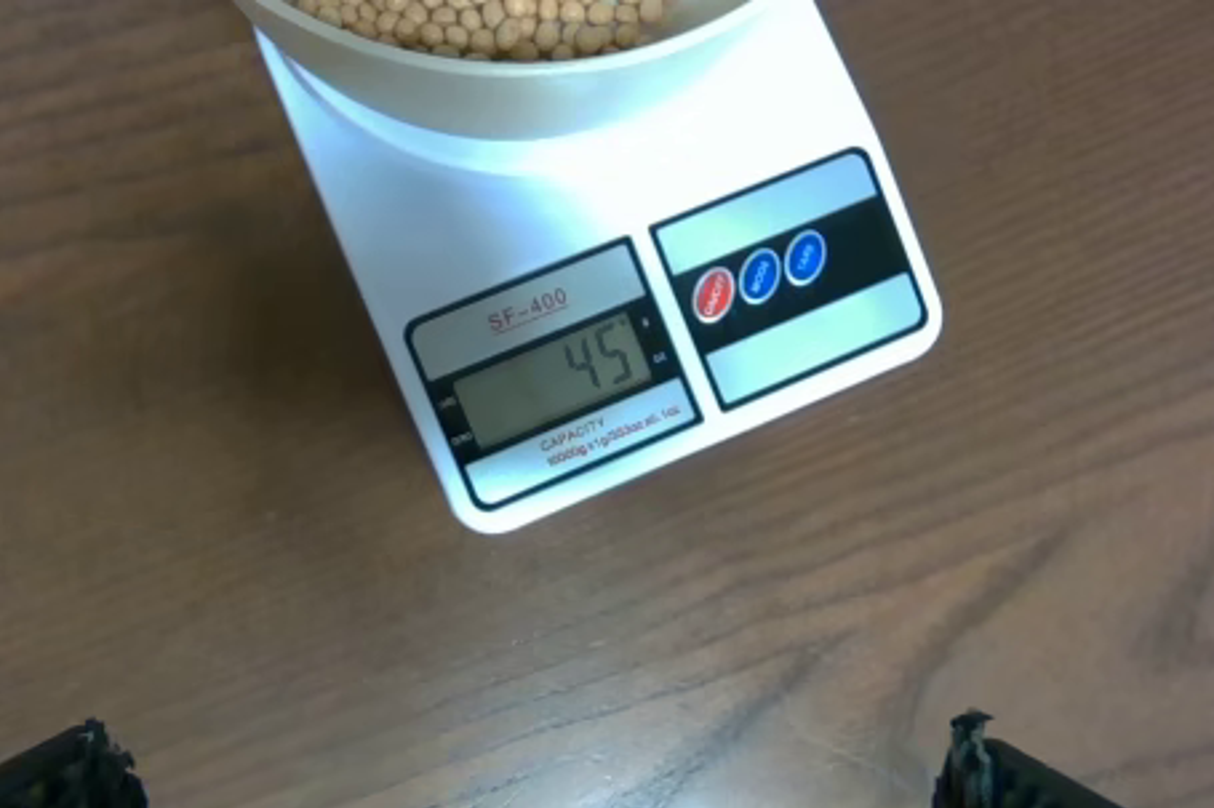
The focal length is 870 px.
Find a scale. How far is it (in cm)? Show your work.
Position in the image: (644, 278)
Edges: (361, 294), (852, 91)
Size in pixels = √((852 - 361)² + (294 - 91)²) = 531 px
True size ≈ 14.9 cm
Distance = focal length × true size / size in pixels = 870 × 14.9 / 531 = 24.4 cm
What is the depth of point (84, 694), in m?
0.24
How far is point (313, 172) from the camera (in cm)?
23.3
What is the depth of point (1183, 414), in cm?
26.2
